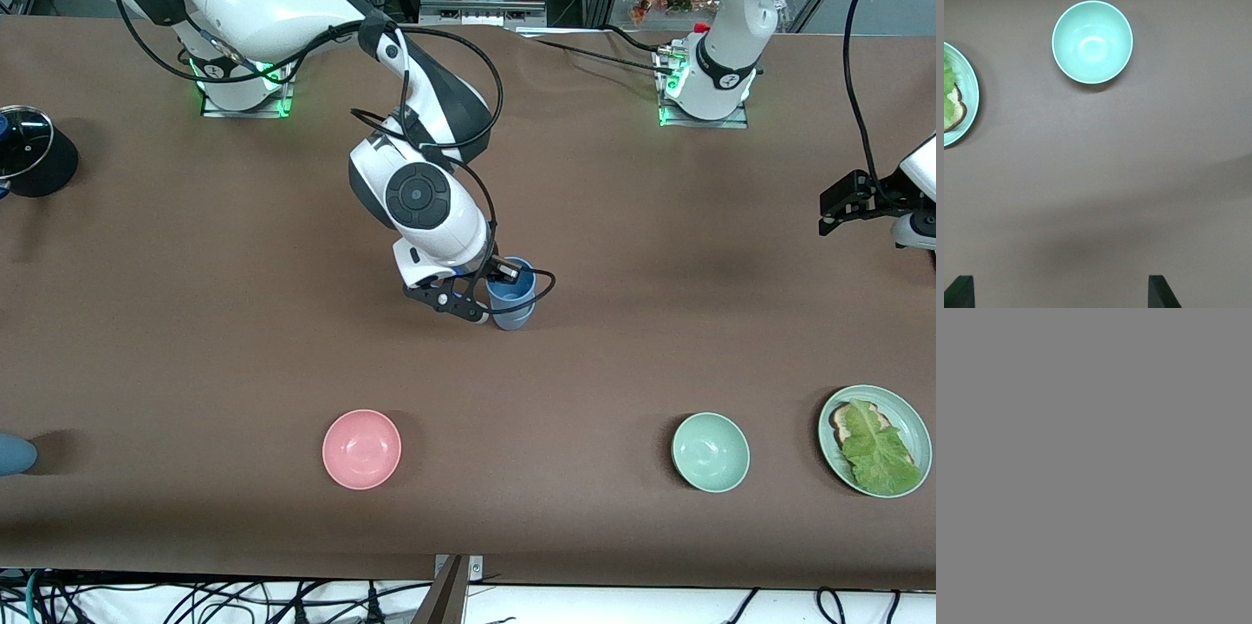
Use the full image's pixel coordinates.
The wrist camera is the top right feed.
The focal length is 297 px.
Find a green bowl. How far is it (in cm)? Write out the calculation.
Location: (1091, 41)
Opposite edges: (1092, 0), (1092, 84)
Span in the image = 84 - 0 = 84 px
Physical span ~ 13.8 cm
Depth = focal length * physical span / span in the image = 297 * 13.8 / 84 = 48.8 cm
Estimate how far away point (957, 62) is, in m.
0.542
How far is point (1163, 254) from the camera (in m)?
0.583
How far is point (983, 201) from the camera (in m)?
0.576
